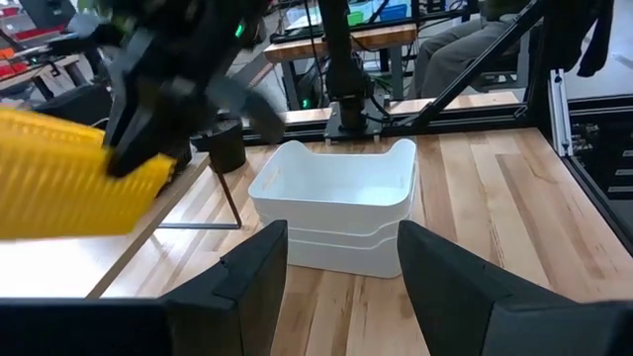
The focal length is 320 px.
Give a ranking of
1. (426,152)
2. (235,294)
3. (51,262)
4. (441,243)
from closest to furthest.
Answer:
(235,294) < (441,243) < (51,262) < (426,152)

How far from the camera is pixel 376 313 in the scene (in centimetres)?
37.3

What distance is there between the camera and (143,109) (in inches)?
8.38

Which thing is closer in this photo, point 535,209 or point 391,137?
point 535,209

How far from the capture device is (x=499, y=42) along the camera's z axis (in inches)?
21.70

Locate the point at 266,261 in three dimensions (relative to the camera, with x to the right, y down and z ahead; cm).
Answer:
(-1.2, 1.9, 7.5)

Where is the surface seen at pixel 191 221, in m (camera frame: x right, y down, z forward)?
(-0.234, 0.074, 0.588)

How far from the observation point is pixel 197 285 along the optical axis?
2.47 inches

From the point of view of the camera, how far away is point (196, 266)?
1.615 feet

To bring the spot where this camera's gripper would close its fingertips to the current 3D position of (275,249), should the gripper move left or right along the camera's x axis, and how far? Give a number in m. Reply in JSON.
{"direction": "left", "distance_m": 0.021}

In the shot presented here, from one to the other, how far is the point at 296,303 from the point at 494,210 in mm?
316

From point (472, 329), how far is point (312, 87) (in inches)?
83.59

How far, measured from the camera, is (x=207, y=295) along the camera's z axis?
0.059 meters

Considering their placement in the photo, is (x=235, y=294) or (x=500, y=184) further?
(x=500, y=184)

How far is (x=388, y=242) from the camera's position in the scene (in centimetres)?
36.6

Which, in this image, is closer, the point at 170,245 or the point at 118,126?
the point at 118,126

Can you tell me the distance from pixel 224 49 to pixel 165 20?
0.151 ft

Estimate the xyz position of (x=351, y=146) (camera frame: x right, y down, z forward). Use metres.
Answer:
(0.072, -0.074, 0.698)

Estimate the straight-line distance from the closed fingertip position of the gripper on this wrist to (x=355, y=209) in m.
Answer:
0.242

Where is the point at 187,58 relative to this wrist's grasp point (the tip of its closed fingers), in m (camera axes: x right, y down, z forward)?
(-0.097, -0.100, 0.102)

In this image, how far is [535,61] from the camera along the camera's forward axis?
1.864 ft

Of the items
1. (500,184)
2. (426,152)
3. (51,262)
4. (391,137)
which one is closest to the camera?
(51,262)

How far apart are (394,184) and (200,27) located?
0.333 meters

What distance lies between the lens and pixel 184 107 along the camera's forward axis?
0.214 metres

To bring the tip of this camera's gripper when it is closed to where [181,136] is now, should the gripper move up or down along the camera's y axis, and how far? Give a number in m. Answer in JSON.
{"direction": "up", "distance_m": 0.049}

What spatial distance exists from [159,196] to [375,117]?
49.2cm

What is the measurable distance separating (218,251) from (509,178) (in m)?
0.487
